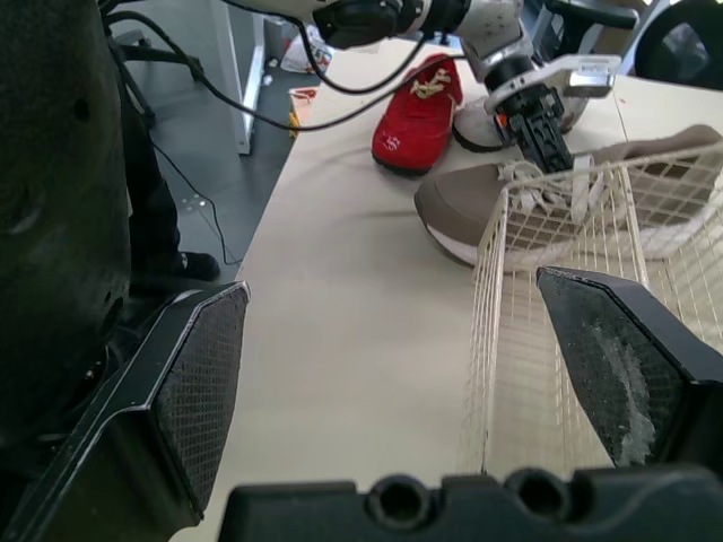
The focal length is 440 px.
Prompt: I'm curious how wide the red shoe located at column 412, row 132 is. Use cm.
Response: Approximately 7.0 cm.

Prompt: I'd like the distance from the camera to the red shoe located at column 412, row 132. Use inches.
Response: Approximately 17.5 in.

